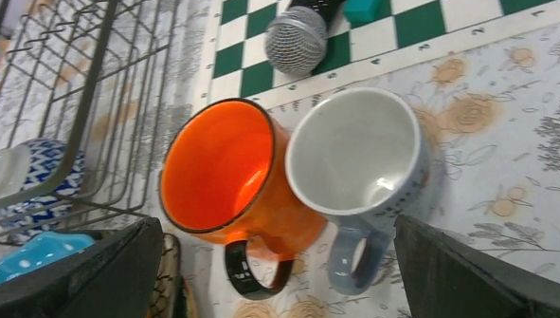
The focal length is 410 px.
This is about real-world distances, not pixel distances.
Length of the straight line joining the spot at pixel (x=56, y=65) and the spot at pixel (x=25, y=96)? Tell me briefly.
Straight line: 0.072 m.
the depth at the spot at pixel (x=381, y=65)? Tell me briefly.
0.322 m.
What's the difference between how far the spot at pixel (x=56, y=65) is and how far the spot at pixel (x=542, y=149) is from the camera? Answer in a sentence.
I'd say 0.399 m.
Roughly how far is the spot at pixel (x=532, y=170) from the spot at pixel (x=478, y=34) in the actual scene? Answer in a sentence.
I'd say 0.109 m.
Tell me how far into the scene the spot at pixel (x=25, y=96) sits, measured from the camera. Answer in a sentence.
That's 0.645 m.
